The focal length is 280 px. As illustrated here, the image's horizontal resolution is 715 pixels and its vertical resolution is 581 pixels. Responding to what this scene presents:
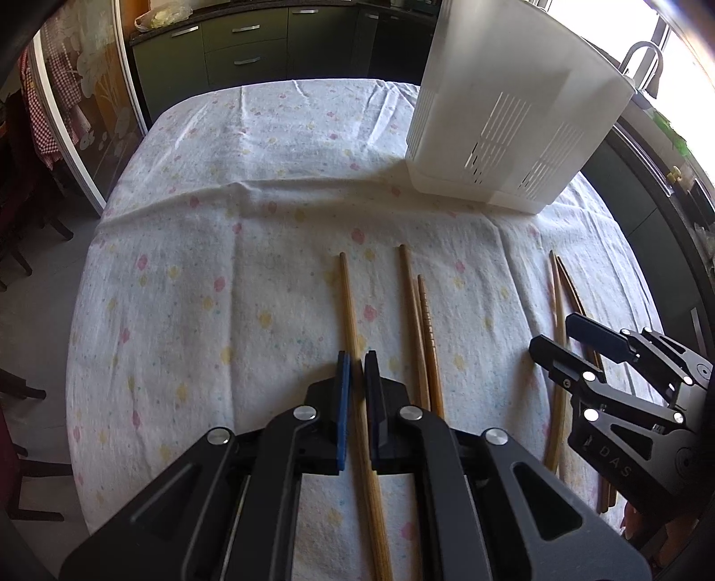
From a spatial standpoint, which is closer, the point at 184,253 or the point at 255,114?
the point at 184,253

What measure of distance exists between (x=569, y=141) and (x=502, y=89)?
0.233 ft

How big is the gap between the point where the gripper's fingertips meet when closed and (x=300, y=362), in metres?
0.026

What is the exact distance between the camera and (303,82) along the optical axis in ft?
0.899

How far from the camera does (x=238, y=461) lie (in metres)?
0.061

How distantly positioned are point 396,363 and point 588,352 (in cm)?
15.7

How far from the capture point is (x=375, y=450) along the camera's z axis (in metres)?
0.070

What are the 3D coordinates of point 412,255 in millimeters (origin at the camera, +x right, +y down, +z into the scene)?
(35, -23, 164)

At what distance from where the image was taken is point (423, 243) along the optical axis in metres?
0.169

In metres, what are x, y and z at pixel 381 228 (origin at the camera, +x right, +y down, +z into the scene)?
(0.017, -0.041, 0.170)

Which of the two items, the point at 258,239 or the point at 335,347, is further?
the point at 258,239

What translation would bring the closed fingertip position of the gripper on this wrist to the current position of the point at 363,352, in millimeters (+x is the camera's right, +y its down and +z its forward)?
(5, -5, 3)

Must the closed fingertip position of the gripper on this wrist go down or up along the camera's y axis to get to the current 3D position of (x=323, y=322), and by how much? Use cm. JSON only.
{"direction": "up", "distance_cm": 2.0}

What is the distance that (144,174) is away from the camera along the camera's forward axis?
17.4 centimetres

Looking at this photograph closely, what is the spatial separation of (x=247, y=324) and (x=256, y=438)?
0.234 ft

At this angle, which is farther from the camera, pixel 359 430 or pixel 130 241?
pixel 130 241

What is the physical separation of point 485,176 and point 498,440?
0.174 meters

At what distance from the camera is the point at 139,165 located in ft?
0.586

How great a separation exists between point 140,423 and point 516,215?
295mm

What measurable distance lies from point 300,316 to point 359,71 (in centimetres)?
171.6

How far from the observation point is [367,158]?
20.3cm

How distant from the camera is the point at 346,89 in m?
0.272

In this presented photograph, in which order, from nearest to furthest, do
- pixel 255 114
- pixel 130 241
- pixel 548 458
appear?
1. pixel 548 458
2. pixel 130 241
3. pixel 255 114

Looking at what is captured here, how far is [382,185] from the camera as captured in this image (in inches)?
7.42

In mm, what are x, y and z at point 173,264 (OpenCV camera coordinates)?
(-111, -17, 141)

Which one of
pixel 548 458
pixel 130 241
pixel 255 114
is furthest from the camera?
pixel 255 114

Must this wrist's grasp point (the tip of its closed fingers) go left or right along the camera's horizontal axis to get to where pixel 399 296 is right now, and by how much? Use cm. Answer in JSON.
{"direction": "right", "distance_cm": 2.5}
